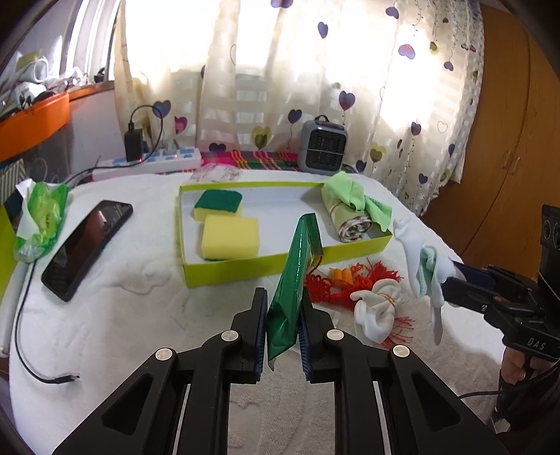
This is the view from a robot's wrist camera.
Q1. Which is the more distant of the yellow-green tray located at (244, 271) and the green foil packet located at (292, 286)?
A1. The more distant is the yellow-green tray.

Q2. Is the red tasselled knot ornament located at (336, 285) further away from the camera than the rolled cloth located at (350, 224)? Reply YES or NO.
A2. NO

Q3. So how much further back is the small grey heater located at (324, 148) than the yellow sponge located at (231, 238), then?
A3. Roughly 9.9 in.

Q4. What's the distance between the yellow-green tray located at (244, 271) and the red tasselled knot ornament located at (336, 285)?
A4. approx 4.0 in

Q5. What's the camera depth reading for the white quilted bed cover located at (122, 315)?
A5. The white quilted bed cover located at (122, 315) sits about 6.1 in away.

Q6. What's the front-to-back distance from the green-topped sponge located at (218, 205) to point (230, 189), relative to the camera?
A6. Around 1.8 in, I think.

